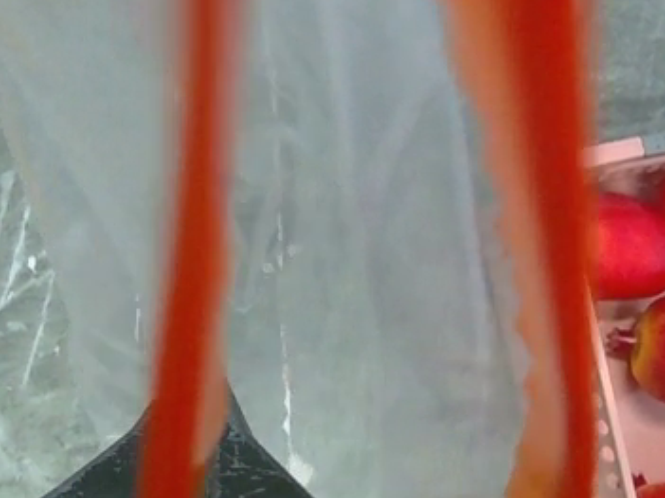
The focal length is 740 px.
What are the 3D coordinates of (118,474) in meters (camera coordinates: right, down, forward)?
(-0.026, 0.028, 0.088)

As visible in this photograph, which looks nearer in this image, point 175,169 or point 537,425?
point 175,169

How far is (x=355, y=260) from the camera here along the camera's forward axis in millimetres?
430

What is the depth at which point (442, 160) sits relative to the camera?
462mm

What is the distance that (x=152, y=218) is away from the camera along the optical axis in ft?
1.25

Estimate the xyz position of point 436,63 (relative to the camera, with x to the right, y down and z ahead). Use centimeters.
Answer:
(6.2, -11.2, 47.2)

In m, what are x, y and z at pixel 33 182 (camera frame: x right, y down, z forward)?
(-0.150, -0.034, 0.360)

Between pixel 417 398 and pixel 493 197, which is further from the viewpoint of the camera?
pixel 493 197

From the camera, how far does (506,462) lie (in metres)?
0.45

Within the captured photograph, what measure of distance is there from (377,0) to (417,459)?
0.27 meters

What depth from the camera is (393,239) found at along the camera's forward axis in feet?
1.45

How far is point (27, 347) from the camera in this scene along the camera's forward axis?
34.7cm

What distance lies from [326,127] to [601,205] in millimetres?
177

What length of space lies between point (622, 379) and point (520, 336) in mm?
96

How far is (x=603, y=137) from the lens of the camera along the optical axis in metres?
0.54

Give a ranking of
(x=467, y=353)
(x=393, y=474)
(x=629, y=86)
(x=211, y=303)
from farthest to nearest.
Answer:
(x=629, y=86) → (x=467, y=353) → (x=393, y=474) → (x=211, y=303)

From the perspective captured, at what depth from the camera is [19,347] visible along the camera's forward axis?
13.59 inches

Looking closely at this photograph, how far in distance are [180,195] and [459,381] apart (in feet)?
0.64

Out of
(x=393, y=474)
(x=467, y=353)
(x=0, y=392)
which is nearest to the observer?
(x=0, y=392)

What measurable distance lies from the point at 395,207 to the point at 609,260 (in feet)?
0.44

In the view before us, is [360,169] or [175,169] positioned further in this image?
[360,169]

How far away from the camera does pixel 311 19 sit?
1.450 feet

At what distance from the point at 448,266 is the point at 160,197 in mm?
176
